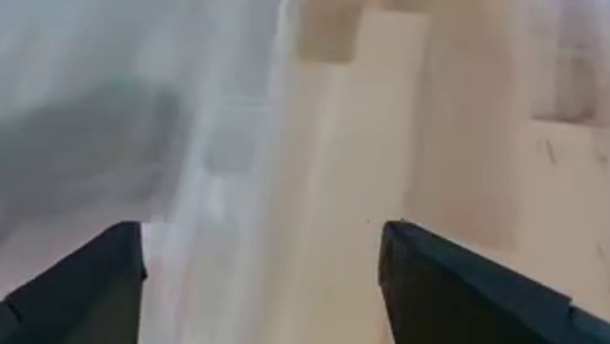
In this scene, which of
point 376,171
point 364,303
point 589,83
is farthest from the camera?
point 589,83

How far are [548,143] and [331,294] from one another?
0.451 feet

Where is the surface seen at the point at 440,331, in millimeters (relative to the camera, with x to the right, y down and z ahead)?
(16, 20, 85)

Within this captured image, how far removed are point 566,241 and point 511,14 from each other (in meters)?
0.161

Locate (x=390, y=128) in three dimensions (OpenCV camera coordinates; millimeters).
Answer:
(42, -23, 340)

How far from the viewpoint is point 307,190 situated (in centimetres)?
31.4

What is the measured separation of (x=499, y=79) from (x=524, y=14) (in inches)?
2.44

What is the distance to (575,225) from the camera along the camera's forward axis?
30.5cm

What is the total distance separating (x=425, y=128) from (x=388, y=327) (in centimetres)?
11.5

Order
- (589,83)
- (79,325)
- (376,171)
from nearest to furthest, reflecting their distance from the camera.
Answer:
(79,325)
(376,171)
(589,83)

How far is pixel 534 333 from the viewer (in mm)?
69

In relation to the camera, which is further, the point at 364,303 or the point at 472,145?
the point at 472,145

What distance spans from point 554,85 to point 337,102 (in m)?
0.114

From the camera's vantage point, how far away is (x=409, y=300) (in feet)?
0.307

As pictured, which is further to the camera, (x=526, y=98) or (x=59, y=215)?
(x=526, y=98)

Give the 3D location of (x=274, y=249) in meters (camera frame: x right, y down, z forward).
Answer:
(-0.015, 0.035, 0.292)

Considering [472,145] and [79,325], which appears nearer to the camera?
[79,325]

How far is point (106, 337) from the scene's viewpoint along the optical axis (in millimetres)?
78

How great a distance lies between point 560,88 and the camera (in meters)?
0.361

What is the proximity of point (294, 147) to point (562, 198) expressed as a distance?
125 mm

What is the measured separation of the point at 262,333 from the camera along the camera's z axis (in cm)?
26.6

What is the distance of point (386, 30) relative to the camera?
393mm

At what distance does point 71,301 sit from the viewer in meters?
0.070
